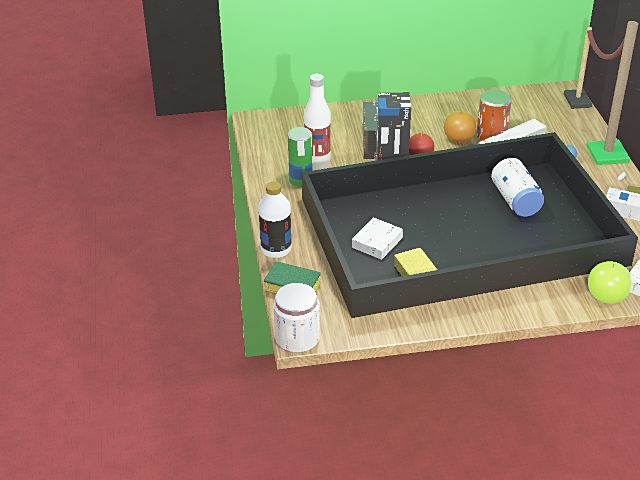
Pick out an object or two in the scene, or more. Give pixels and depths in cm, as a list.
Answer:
- bottle (275, 222): 216.9 cm

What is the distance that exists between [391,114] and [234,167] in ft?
1.934

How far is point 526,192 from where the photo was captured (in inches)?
89.56

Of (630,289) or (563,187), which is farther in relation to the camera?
(563,187)

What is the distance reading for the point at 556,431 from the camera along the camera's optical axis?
2.976m

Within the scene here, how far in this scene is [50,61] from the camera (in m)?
4.612

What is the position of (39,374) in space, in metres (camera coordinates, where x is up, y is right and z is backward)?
(-0.399, -0.832, -3.163)

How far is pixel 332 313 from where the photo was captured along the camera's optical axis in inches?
82.41

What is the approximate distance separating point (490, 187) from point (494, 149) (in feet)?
0.291

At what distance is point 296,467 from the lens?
288.6cm

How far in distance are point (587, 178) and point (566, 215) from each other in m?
0.091

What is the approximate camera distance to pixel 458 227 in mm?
2296

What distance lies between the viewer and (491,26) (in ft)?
8.651

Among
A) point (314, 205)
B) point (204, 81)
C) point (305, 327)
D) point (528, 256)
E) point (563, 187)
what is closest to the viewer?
point (305, 327)

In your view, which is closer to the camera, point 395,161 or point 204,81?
point 395,161

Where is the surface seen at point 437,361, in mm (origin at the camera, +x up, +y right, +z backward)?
(-363, 351, -3191)

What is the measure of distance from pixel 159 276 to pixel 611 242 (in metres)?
1.764

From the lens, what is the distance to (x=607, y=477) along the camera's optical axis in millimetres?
2850
